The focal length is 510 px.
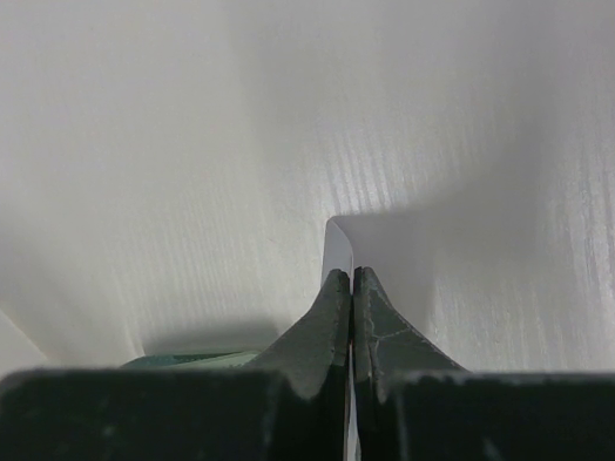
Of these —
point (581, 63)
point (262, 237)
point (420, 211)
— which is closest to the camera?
point (581, 63)

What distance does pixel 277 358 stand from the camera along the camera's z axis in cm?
8.4

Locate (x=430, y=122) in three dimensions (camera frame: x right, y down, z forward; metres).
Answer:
(0.038, -0.033, 0.152)

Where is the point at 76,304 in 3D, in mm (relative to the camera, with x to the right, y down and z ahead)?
(-102, 33, 238)

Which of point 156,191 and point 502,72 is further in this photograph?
point 156,191

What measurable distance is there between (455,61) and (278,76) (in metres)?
0.058

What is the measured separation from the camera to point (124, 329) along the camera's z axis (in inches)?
9.06

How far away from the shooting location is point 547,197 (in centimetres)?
14.4

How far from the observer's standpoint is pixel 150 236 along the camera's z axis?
210 millimetres

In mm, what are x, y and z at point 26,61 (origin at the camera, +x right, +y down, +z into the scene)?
(-111, -67, 211)

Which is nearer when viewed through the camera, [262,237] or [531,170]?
[531,170]

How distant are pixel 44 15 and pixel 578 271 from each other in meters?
0.212

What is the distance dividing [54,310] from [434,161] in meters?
0.188

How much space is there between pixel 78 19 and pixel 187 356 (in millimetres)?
137

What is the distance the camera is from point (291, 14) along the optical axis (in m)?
0.161

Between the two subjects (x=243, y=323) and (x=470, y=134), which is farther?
(x=243, y=323)

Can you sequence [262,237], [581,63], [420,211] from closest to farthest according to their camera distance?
1. [581,63]
2. [420,211]
3. [262,237]

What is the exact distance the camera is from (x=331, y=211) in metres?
0.174

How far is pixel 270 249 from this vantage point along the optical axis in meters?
0.188

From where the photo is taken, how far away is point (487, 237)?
6.08 inches

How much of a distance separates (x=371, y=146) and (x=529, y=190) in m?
0.051

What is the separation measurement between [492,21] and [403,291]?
8.9cm

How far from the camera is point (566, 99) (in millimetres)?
135
